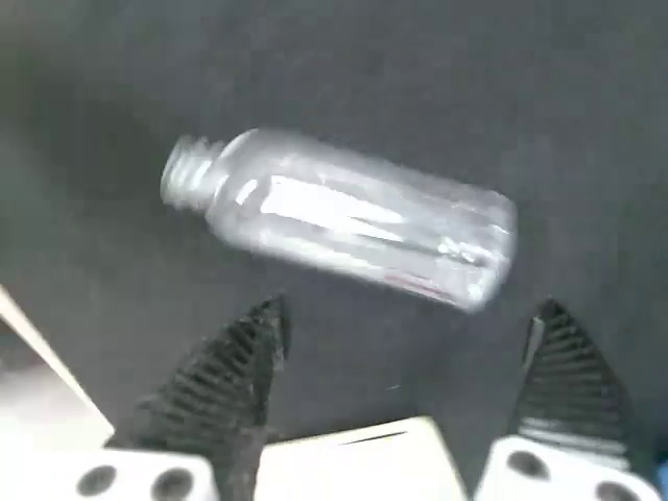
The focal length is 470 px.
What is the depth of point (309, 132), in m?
0.17
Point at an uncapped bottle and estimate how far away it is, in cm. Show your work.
Pixel: (344, 214)
Endpoints: (167, 162), (511, 259)
Apparent size = √((511 - 167)² + (259 - 162)²) = 357 px
True size ≈ 13.9 cm
Distance from the camera = focal length · true size / apparent size = 470 · 13.9 / 357 = 18.3 cm
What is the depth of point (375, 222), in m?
0.18
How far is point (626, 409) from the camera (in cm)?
8.4
